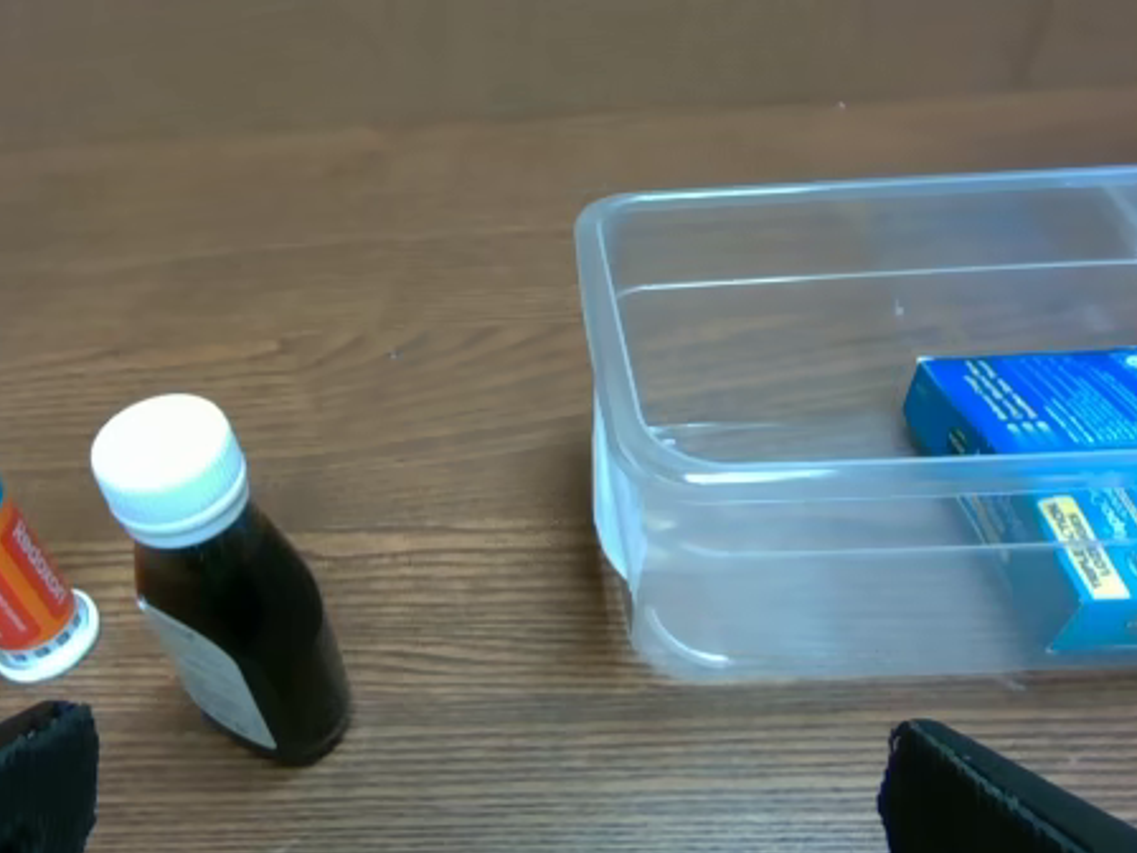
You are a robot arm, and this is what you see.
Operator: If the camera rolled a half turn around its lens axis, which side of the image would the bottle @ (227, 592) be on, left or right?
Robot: right
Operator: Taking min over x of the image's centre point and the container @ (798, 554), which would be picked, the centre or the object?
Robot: the centre
